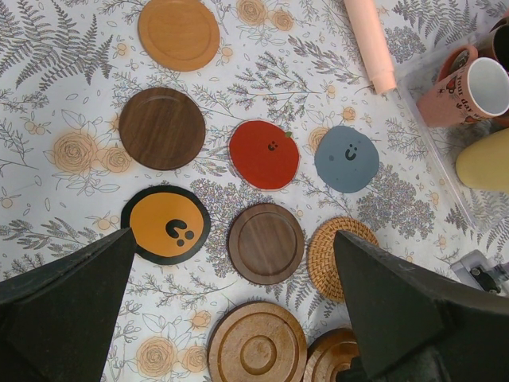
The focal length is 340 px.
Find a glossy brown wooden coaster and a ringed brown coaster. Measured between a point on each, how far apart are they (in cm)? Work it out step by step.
Glossy brown wooden coaster: at (162, 125), depth ≈ 36.2 cm
Ringed brown coaster: at (321, 266), depth ≈ 39.4 cm
Difference across the image ≈ 23.5 cm
Depth difference = 39.4 − 36.2 = 3.2 cm
Distance = √(difference across the image² + depth difference²) = √(23.5² + 3.2²) = 23.7 cm
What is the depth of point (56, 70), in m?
0.34
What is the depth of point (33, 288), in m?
0.08
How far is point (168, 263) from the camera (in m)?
0.35
